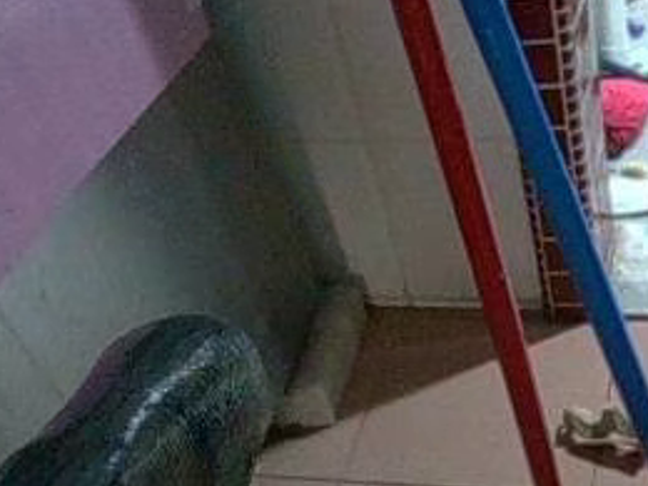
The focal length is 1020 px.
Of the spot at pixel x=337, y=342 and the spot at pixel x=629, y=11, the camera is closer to the spot at pixel x=337, y=342.
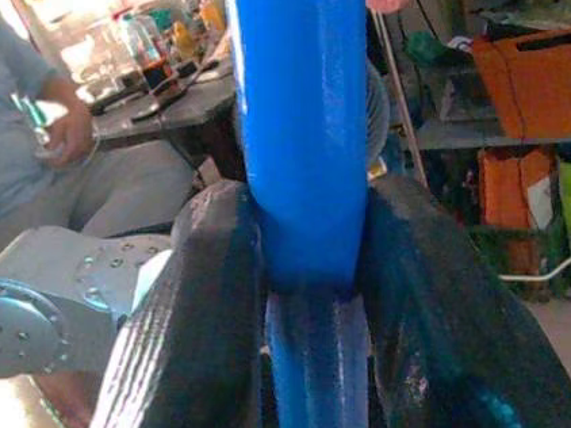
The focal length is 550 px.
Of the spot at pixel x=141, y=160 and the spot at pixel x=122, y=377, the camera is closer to the spot at pixel x=122, y=377.
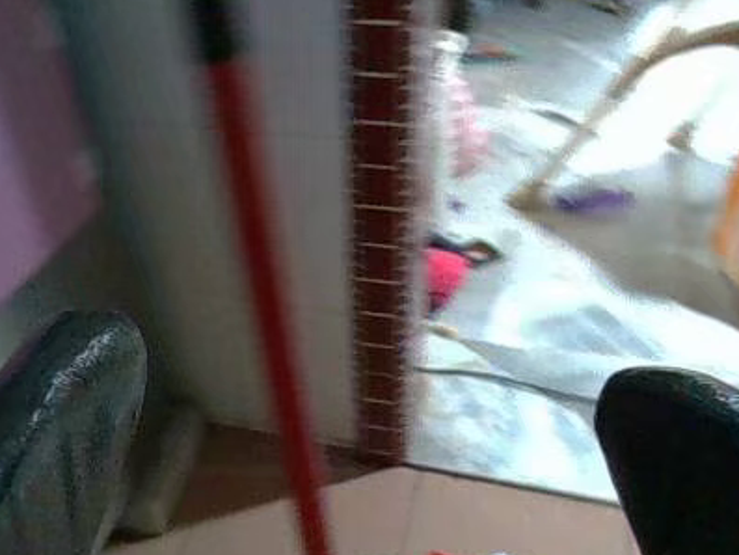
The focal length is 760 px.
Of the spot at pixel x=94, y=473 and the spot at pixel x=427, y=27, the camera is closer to the spot at pixel x=94, y=473.
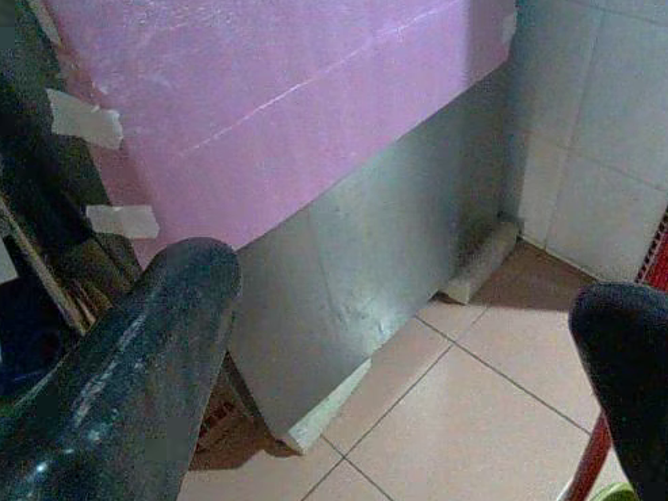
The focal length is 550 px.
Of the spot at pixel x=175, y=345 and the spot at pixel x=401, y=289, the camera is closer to the spot at pixel x=175, y=345.
